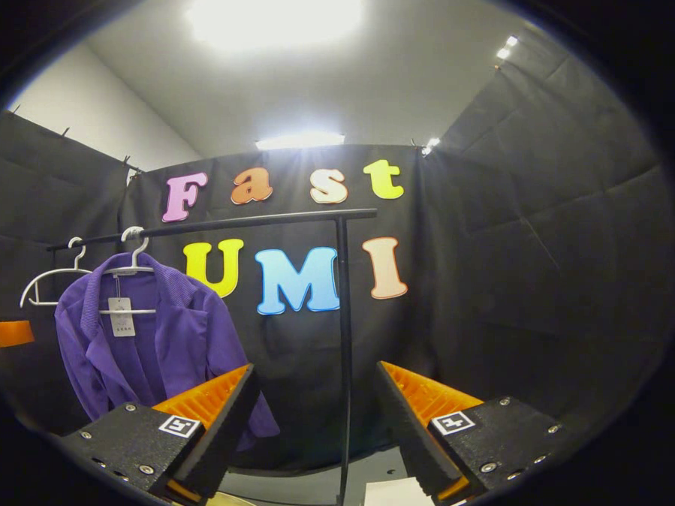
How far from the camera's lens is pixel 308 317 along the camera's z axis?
917mm

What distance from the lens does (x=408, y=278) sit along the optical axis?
98.8 centimetres

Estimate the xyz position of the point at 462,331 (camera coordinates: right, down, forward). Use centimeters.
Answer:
(48.0, 33.1, 78.4)

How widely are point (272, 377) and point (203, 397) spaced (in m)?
0.91

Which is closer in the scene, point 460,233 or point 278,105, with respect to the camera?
point 460,233

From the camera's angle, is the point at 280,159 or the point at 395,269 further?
the point at 280,159

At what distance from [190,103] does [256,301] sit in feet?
7.96

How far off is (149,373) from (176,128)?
9.910 feet

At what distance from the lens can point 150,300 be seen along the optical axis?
35.2 cm

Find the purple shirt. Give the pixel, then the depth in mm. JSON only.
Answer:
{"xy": [150, 343], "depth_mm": 331}

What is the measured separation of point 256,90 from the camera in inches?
68.12

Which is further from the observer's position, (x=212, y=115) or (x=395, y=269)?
(x=212, y=115)

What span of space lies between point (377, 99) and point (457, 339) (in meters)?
2.49

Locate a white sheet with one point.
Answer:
[394, 501]

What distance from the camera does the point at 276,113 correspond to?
2.16 meters

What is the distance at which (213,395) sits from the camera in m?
0.09

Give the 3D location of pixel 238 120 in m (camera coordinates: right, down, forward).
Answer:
(-1.076, -1.716, 2.168)

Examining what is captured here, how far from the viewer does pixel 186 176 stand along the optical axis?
3.660 ft

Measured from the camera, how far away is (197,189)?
1.11m
